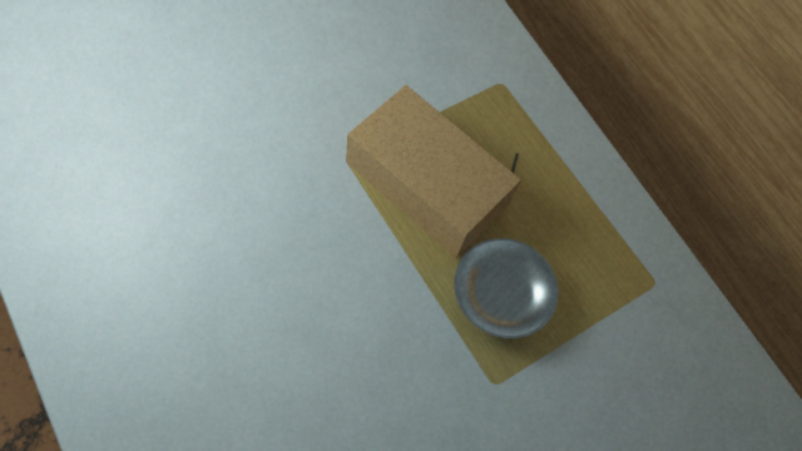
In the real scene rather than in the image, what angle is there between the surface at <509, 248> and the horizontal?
51 deg.
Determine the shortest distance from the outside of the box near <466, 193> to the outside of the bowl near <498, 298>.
0.008 meters.
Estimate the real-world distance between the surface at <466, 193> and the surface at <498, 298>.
0.131 meters.
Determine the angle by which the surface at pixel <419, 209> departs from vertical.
0 deg.
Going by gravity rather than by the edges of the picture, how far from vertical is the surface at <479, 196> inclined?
90 deg.
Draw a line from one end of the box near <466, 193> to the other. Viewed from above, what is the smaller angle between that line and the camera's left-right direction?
43 deg.
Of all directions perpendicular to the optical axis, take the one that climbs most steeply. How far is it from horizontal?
25 deg.
